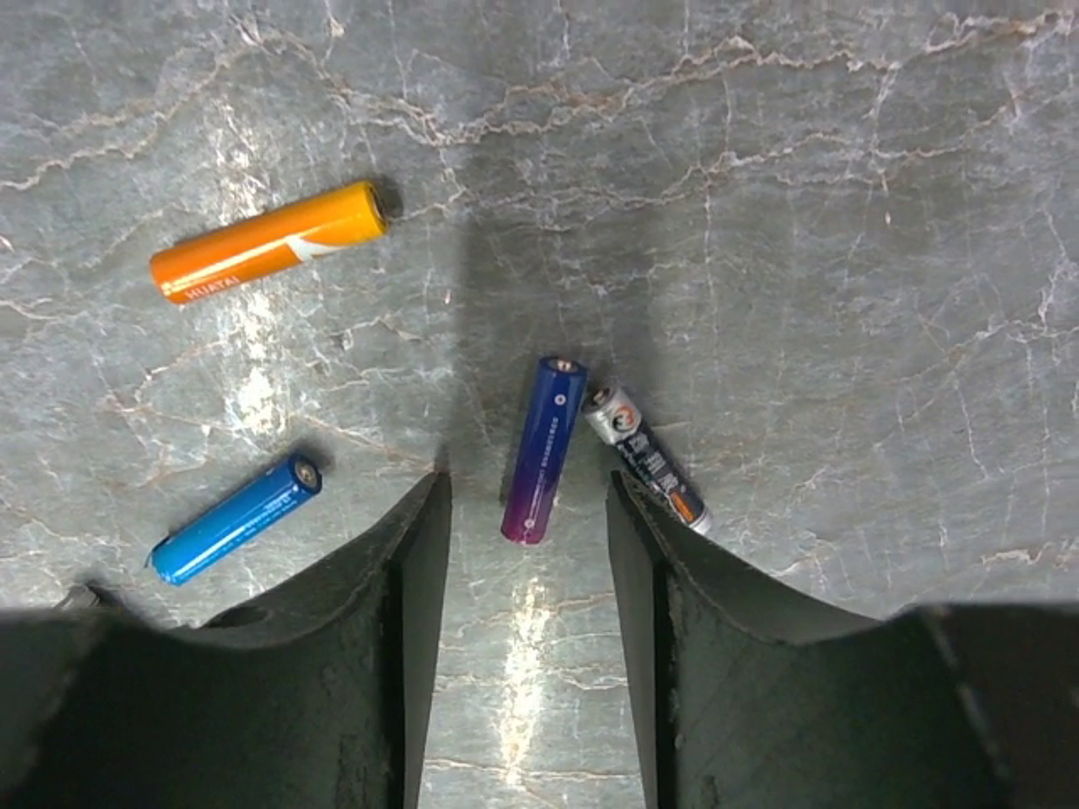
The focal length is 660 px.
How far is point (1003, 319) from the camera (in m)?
0.144
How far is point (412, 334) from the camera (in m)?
0.136
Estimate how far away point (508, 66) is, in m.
0.116
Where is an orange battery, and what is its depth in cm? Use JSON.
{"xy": [245, 251], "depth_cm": 11.8}
